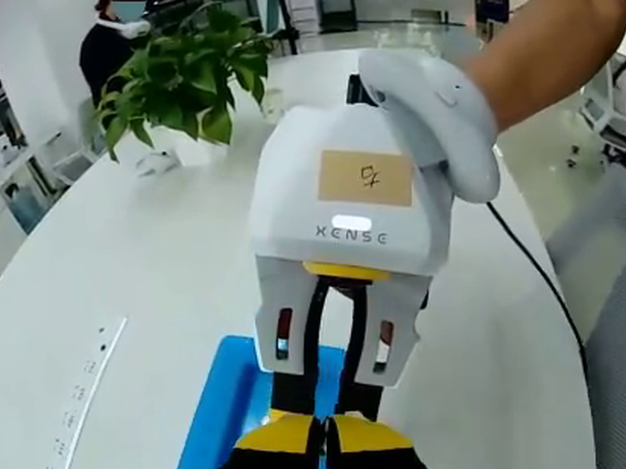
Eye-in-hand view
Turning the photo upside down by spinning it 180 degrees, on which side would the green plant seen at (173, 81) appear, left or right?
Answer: right
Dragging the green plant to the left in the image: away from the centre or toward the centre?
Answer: away from the centre
